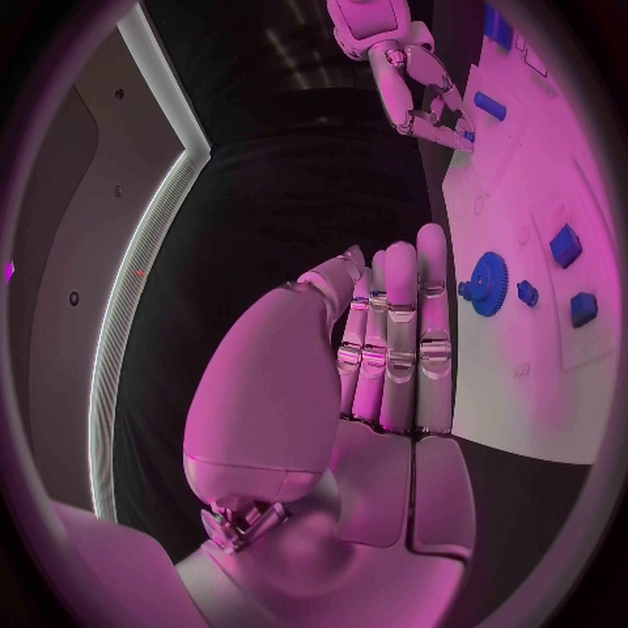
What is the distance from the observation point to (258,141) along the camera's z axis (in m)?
1.031

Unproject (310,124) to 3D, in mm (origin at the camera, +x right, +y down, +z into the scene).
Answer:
(-39, -1023, 945)

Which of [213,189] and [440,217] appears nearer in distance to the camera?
[440,217]

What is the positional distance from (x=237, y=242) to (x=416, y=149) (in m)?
1.144

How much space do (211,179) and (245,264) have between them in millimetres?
786

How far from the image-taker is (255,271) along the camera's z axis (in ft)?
2.649

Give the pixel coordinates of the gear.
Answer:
(492, 279)

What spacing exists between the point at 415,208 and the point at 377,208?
0.194 meters

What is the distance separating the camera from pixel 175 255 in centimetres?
95.9

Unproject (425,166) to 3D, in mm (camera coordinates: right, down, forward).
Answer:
(315, -341, 389)

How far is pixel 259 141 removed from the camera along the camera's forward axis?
1.029 m

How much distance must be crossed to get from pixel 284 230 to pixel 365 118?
2.645 ft

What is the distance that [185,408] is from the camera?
728 mm

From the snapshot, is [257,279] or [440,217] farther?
[257,279]

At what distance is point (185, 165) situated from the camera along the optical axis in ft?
3.438

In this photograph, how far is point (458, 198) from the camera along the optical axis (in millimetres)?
236

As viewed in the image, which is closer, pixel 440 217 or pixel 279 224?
pixel 440 217

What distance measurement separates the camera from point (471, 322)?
0.197 metres
